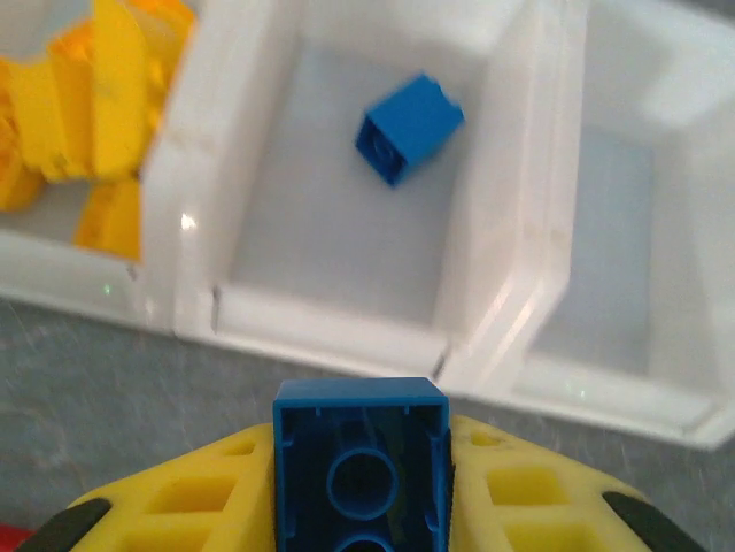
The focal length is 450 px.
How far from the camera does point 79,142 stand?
0.587 ft

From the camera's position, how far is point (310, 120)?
0.770ft

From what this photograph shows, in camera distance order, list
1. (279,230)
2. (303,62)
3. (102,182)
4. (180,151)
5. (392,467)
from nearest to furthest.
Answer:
(392,467) < (180,151) < (102,182) < (279,230) < (303,62)

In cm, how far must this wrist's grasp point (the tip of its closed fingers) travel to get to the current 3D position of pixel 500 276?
8.7

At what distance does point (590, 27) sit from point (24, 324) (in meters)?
0.282

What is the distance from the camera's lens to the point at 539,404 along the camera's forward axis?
0.190 m

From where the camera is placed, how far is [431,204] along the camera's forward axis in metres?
0.235

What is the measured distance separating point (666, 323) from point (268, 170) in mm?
210

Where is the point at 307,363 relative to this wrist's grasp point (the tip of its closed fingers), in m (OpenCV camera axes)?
(-0.026, 0.005, 0.115)

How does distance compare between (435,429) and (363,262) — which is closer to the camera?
(435,429)

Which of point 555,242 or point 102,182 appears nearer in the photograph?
point 555,242

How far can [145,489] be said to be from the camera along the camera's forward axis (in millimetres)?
65

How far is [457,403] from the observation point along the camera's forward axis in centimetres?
21.7

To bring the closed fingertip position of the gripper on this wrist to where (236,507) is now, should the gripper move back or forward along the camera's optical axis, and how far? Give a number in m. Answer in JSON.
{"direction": "back", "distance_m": 0.033}

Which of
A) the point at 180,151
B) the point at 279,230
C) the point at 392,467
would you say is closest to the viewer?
the point at 392,467

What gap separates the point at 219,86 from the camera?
0.150 meters

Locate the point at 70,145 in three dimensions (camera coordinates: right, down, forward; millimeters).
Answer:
(-115, -52, 176)

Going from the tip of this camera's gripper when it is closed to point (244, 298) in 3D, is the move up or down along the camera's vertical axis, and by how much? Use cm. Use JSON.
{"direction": "up", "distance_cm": 2.7}

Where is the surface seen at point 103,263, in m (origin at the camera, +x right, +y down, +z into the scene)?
(-0.092, -0.005, 0.160)

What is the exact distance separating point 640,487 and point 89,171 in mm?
293

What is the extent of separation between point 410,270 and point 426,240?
0.018m

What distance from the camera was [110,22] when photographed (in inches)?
6.23

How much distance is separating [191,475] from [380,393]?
35 mm

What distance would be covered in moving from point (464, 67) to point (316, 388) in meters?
0.206

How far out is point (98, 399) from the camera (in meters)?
0.190

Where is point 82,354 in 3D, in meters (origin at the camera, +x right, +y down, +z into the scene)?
(-0.120, 0.033, 0.193)

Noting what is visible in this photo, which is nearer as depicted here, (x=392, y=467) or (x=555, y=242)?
(x=392, y=467)
